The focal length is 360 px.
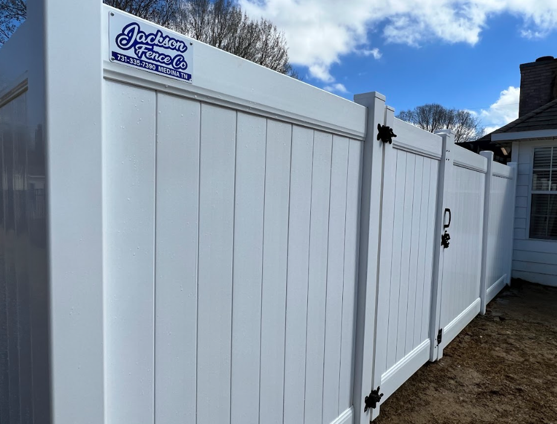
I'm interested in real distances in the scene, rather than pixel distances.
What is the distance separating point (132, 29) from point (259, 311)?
1.11 m

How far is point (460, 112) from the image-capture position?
88.4 feet

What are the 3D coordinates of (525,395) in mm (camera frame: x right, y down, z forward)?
(1967, 1468, 2883)

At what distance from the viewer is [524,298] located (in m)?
5.68

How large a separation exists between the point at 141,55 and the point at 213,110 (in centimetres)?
29

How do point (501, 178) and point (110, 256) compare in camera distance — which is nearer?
point (110, 256)

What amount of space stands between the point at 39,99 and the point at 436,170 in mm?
3084

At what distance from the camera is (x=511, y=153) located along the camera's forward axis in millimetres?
6840

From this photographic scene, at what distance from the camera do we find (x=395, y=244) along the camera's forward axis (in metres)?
2.61

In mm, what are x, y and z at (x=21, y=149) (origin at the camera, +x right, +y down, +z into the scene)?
(-792, -193, 1114)

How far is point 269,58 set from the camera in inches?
545

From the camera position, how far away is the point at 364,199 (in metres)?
2.20

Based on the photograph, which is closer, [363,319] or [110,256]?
[110,256]

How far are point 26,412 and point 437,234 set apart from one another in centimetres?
315

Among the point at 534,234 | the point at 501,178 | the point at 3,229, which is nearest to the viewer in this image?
the point at 3,229

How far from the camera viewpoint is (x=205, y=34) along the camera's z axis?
12.3 metres

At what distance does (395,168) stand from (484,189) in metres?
2.89

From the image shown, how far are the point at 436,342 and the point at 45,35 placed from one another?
3.71 m

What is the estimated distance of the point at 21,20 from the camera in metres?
7.83

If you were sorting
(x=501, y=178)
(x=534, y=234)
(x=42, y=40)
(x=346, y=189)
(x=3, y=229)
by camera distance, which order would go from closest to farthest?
(x=42, y=40)
(x=3, y=229)
(x=346, y=189)
(x=501, y=178)
(x=534, y=234)

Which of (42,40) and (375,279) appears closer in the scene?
(42,40)

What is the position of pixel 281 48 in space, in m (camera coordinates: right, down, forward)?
(0.12, -6.38, 14.05)

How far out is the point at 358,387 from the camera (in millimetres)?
2246
